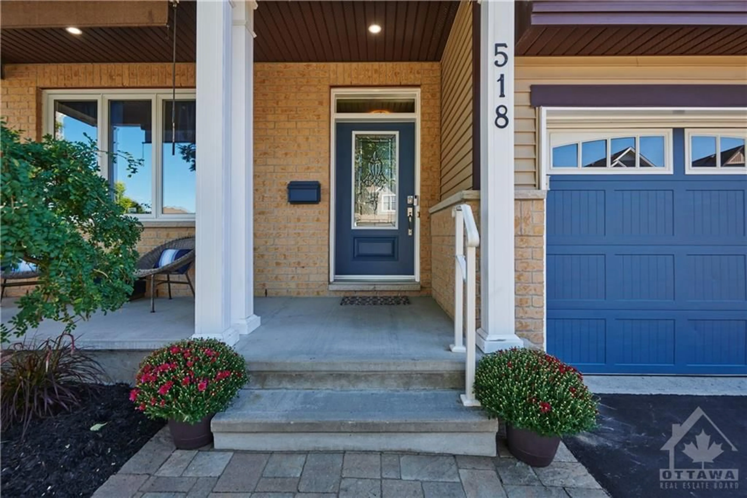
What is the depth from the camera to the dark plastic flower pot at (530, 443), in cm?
183.7
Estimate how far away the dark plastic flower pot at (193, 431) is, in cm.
193.5
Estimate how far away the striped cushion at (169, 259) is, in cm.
375.6
